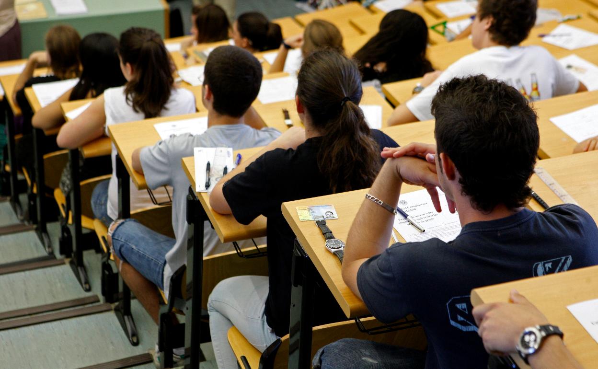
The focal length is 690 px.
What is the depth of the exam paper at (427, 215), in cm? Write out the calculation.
Edges: (393, 225), (460, 225)
Physical size across the view: about 17.4 cm
Apparent size = 460 - 393 = 67 px
Distance = focal length * physical size / apparent size = 690 * 17.4 / 67 = 179.2 cm
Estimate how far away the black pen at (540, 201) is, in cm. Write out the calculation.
Edges: (531, 191), (548, 208)
Physical size across the view: about 6.4 cm
Apparent size = sqrt((548 - 531)^2 + (208 - 191)^2) = 24 px
Distance = focal length * physical size / apparent size = 690 * 6.4 / 24 = 184.0 cm
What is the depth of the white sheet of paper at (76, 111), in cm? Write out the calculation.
Edges: (64, 115), (91, 103)
Physical size across the view: about 12.5 cm
Apparent size = sqrt((91 - 64)^2 + (115 - 103)^2) = 30 px
Distance = focal length * physical size / apparent size = 690 * 12.5 / 30 = 287.5 cm
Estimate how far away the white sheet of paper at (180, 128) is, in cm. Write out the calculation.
Edges: (156, 132), (207, 124)
Physical size across the view: about 19.4 cm
Apparent size = sqrt((207 - 156)^2 + (132 - 124)^2) = 52 px
Distance = focal length * physical size / apparent size = 690 * 19.4 / 52 = 257.4 cm
